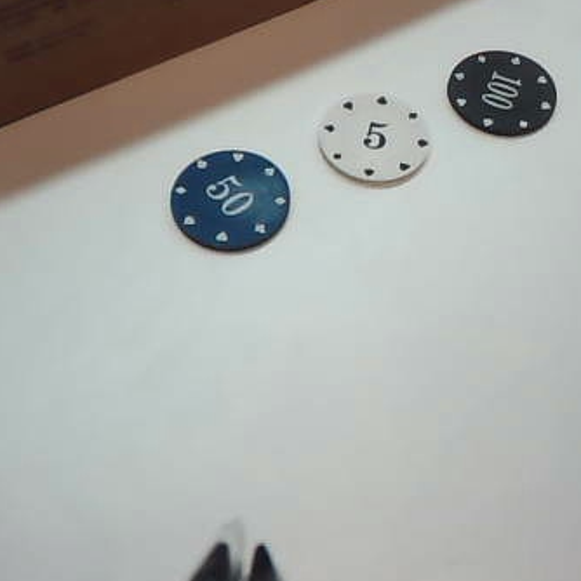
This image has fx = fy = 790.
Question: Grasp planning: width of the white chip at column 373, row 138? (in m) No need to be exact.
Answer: Approximately 0.04 m

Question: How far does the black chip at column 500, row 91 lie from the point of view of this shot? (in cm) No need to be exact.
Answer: Approximately 28 cm

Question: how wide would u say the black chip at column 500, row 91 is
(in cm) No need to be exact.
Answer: Approximately 4 cm

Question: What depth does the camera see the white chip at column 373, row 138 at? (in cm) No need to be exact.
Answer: Approximately 27 cm

